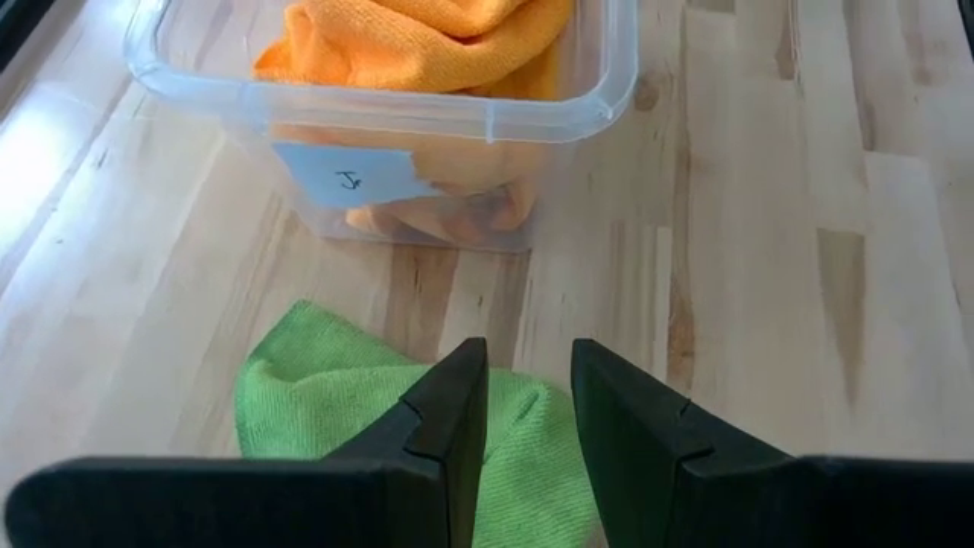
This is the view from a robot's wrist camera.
is the robot hand on the right or left of the orange cloth seen at (434, 46) in this shot?
Right.

Looking at the picture, are the fingertips to the right or to the left of the green cloth seen at (323, 379)?
Right.

With the orange cloth seen at (434, 46) as the fixed target, is the green cloth seen at (323, 379) moved down or up in the image?
Up.

Will the fingertips stop short of the green cloth seen at (323, 379) if the gripper is pushed forward 3 inches?
Yep.

